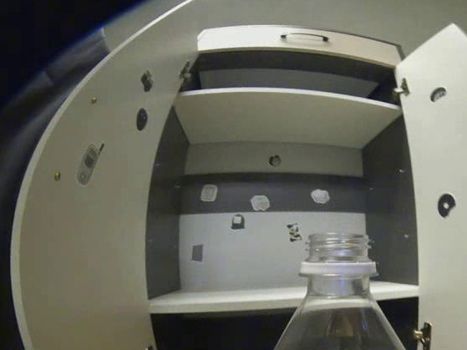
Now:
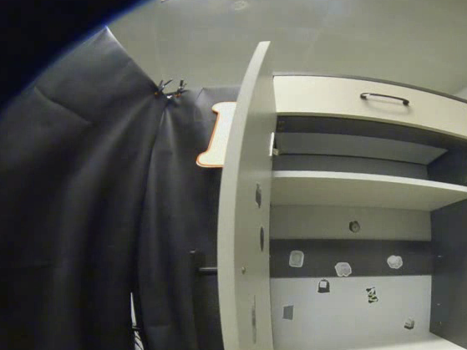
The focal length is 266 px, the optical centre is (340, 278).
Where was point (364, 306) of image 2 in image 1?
[285, 244]
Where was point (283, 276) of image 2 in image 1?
[194, 212]
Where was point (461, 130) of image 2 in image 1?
[383, 59]
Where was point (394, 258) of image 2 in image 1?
[320, 192]
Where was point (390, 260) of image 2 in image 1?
[315, 194]
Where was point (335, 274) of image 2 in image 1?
[251, 208]
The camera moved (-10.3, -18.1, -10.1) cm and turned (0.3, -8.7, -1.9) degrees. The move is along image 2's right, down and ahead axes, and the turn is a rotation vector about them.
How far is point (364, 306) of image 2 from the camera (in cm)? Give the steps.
Match in image 1: (285, 244)
Lens distortion: too large to triangulate
Depth ~ 75.6 cm
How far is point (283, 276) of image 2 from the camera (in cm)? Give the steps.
Match in image 1: (194, 212)
Lens distortion: too large to triangulate
Depth ~ 70.7 cm
